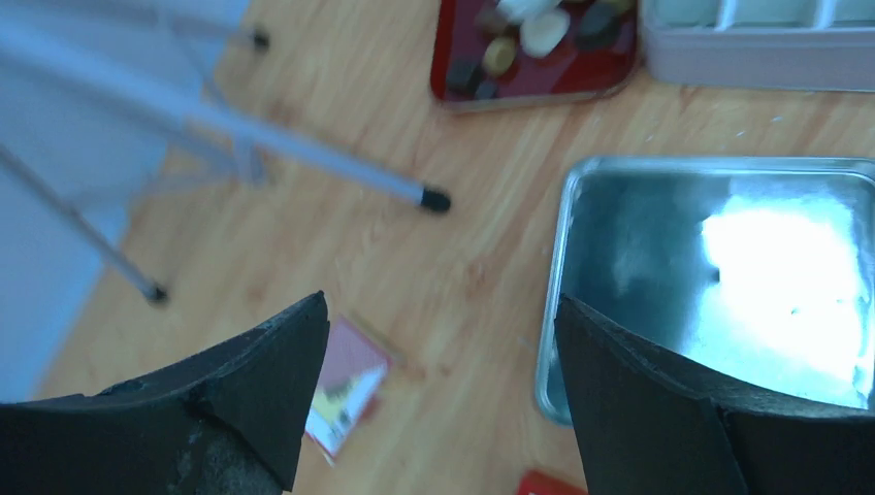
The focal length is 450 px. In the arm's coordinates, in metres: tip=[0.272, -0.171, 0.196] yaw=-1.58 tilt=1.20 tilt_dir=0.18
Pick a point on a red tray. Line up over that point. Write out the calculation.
Red tray: pixel (575, 74)
Going straight down, the gripper lands at: (555, 341)
Error right in the image ≈ 0.029 m
Error up in the image ≈ 0.200 m
Image right, in the arm's axes = (cos(yaw), sin(yaw)) = (cos(-1.58), sin(-1.58)) = (-0.009, -1.000)
Image up, in the arm's axes = (-sin(yaw), cos(yaw)) = (1.000, -0.009)
Move = error right × image right + error up × image up = 0.029 × (-0.009, -1.000) + 0.200 × (1.000, -0.009) = (0.200, -0.031) m
New position = tip + move = (0.272, -0.171) + (0.200, -0.031) = (0.472, -0.202) m
Length of the move = √(0.200² + (-0.031)²) = 0.202 m
Already lined up (within 0.02 m)? 0.202 ≥ 0.02, so no
